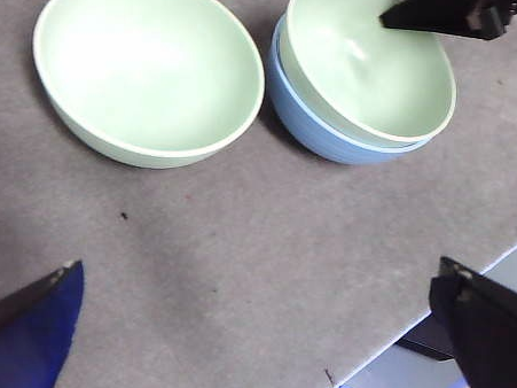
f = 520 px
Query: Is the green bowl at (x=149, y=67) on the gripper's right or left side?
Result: The green bowl at (x=149, y=67)? left.
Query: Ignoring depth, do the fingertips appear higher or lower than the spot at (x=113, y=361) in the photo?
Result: The fingertips are higher in the photo.
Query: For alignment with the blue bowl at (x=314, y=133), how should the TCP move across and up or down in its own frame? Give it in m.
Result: To line the gripper up with the blue bowl at (x=314, y=133) in its own frame, it should move 0.036 m to the right and 0.025 m down.
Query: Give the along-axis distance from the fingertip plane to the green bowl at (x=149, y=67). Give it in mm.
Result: Still 255 mm.
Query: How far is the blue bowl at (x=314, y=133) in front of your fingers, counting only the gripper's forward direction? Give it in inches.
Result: About 8.5 in along the axis.
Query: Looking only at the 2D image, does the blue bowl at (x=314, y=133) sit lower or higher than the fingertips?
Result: The blue bowl at (x=314, y=133) is higher in the 2D image.
